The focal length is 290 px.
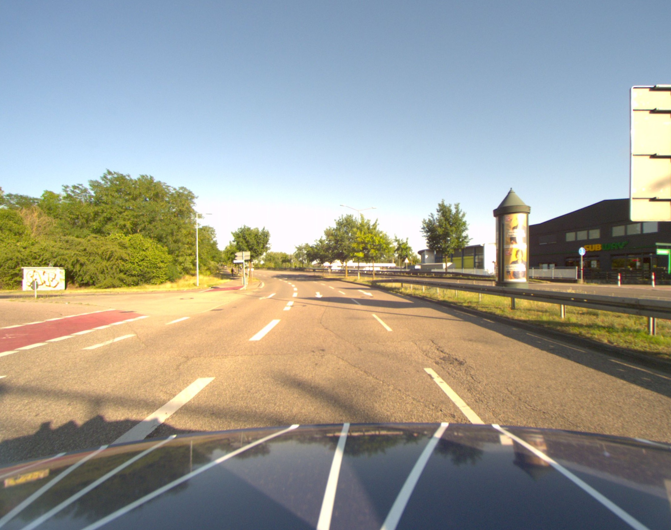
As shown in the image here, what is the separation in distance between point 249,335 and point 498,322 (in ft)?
22.8

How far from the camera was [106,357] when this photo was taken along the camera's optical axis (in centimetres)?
622

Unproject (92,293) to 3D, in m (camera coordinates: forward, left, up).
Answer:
(25.17, 20.34, -2.44)

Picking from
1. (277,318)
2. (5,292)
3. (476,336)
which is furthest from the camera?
(5,292)

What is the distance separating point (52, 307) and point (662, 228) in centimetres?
2308

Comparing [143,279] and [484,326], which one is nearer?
[484,326]

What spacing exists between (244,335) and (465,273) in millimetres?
30325

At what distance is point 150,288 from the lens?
1164 inches

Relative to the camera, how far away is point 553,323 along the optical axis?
6947 mm

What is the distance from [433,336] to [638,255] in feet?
127

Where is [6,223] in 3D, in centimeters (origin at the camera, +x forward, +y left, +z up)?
(3098, 3311, 412)

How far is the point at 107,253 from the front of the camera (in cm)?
2823

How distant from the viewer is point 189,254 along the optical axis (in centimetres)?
4416

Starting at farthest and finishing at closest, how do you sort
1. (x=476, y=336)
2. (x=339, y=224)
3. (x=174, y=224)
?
(x=339, y=224), (x=174, y=224), (x=476, y=336)

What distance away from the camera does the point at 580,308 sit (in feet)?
19.9

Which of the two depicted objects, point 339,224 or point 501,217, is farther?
point 339,224

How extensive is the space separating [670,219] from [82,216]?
5481cm

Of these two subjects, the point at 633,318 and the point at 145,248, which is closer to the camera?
the point at 633,318

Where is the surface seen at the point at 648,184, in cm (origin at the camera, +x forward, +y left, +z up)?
(626, -700, 180)

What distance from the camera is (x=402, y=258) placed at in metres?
49.7

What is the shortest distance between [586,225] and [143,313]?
4042cm

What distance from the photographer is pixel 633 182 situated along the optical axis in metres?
6.27

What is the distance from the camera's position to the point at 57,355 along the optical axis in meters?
6.45
